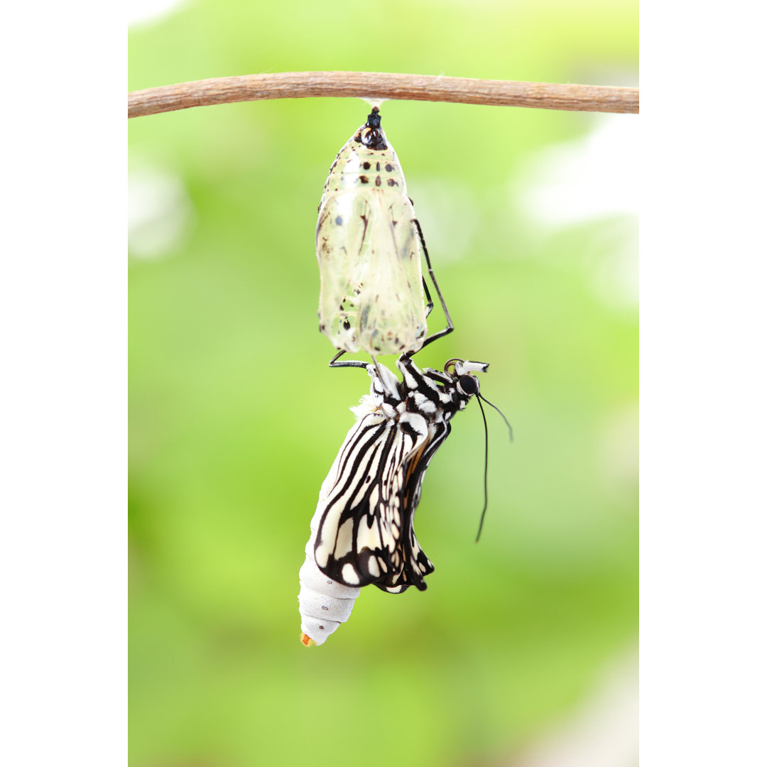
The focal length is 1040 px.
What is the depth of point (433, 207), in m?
0.184
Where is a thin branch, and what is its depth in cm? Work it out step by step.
Pixel: (385, 91)
Opposite edges: (128, 95), (638, 95)
Apparent span = 638 - 128 = 510 px
True span ≈ 6.0 cm
Distance = focal length × true span / apparent span = 1040 × 6.0 / 510 = 12.2 cm
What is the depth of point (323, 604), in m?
0.131
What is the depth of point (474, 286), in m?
0.183
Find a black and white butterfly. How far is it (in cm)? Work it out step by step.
Pixel: (379, 490)
Opposite edges: (314, 642), (452, 358)
Apparent span = √((452 - 314)² + (642 - 358)²) = 316 px
True span ≈ 4.0 cm
Distance = focal length × true span / apparent span = 1040 × 4.0 / 316 = 13.2 cm
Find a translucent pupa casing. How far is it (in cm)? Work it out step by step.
Pixel: (368, 250)
Opposite edges: (373, 109), (375, 354)
Apparent span = √((375 - 373)² + (354 - 109)²) = 245 px
True span ≈ 2.9 cm
Distance = focal length × true span / apparent span = 1040 × 2.9 / 245 = 12.3 cm
